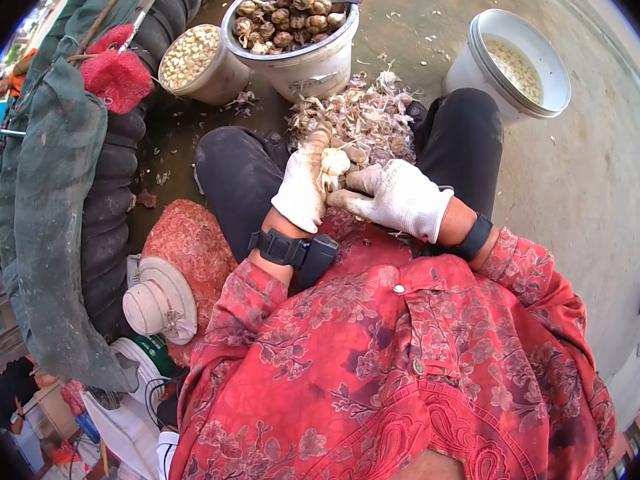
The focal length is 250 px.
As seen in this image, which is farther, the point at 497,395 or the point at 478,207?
the point at 478,207

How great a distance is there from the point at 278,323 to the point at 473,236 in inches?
8.89

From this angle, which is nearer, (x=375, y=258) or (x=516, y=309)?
(x=516, y=309)

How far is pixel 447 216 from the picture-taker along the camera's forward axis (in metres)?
0.24

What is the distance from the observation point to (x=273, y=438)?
13.3 cm

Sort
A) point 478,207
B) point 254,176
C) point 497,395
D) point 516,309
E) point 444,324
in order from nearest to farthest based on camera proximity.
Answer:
point 497,395, point 444,324, point 516,309, point 478,207, point 254,176

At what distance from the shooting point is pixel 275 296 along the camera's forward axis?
0.29 m

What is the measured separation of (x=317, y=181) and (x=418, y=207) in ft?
0.39

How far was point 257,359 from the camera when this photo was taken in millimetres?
194

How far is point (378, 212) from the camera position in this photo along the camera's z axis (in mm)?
266

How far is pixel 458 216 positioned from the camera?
9.30 inches

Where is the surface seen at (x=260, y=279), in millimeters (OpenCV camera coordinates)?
(-71, 47, 286)

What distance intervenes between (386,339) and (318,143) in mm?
227

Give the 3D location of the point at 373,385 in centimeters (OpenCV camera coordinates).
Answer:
(3.9, 10.8, 15.7)

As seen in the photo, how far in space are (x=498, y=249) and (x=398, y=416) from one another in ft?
0.67

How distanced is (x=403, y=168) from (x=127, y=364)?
103.0 cm

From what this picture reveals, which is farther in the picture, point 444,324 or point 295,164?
point 295,164

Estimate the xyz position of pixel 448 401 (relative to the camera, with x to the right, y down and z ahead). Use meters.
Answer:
(0.088, 0.111, 0.125)

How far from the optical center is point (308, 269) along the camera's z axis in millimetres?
307

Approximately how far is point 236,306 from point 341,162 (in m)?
0.21

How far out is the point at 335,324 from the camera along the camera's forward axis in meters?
0.20

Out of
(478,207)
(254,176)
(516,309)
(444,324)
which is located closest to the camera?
(444,324)

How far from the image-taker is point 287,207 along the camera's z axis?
275 millimetres
